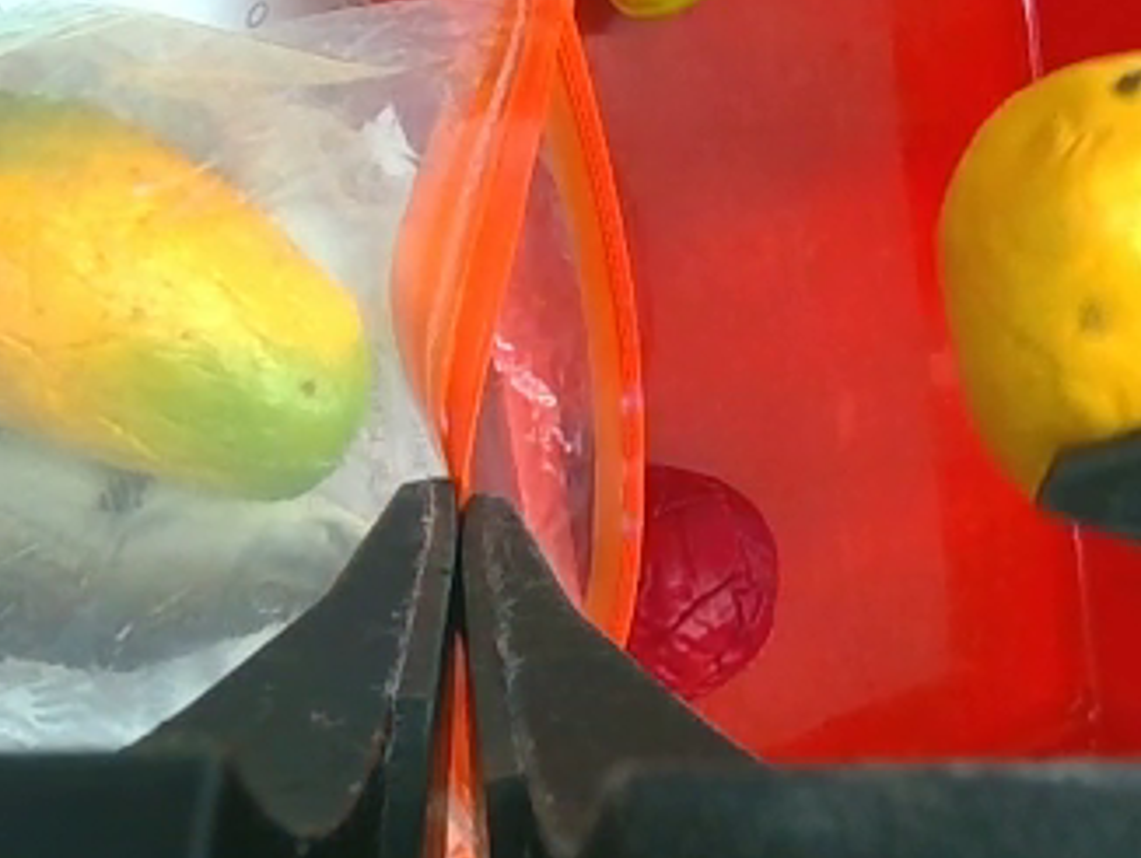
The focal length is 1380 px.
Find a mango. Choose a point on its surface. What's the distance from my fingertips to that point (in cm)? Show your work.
Where the fingertips would meet: pixel (457, 522), depth ≈ 14.9 cm
Mango: pixel (50, 264), depth ≈ 24.9 cm
Forward = object depth - fingertip depth = 24.9 - 14.9 = 10.0 cm
Right of the fingertips ≈ -7.5 cm
Down from the fingertips ≈ -3.5 cm
Straight-line distance = √(forward² + right² + down²) = √(10.0² + (-7.5)² + (-3.5)²) = 13.0 cm
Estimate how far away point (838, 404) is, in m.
0.45
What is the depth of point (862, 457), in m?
0.46
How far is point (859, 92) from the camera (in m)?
0.45
